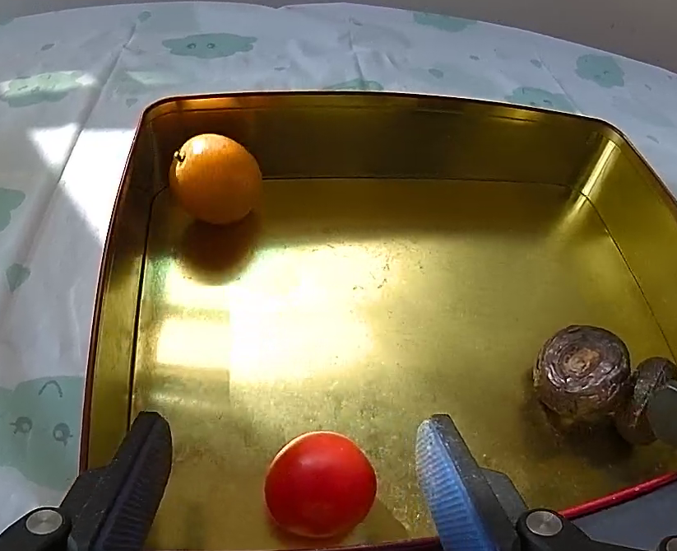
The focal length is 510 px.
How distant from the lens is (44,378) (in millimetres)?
160

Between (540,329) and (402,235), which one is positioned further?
(402,235)

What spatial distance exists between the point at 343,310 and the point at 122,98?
199mm

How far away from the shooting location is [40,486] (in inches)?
5.26

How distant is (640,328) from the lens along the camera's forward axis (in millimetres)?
212

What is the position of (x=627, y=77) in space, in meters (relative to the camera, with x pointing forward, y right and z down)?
(0.404, 0.281, -0.190)

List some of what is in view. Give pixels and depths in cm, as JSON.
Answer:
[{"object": "red tomato", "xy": [320, 483], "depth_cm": 12.7}, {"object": "orange", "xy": [215, 178], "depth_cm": 19.8}, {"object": "gold tin tray", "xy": [454, 128], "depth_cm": 23.2}]

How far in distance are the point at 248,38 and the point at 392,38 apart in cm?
11.2

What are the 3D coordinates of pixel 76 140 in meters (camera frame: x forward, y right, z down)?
(0.249, -0.145, -0.077)

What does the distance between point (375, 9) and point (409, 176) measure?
8.98 inches

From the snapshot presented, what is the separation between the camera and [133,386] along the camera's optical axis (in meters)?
0.162

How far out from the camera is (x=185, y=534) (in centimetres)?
13.5

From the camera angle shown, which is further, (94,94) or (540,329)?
(94,94)

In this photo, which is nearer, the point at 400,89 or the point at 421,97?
the point at 421,97

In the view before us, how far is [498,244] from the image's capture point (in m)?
0.233

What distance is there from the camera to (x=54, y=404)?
0.154 metres

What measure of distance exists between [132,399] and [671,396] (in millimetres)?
177

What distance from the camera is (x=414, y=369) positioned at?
0.184 meters
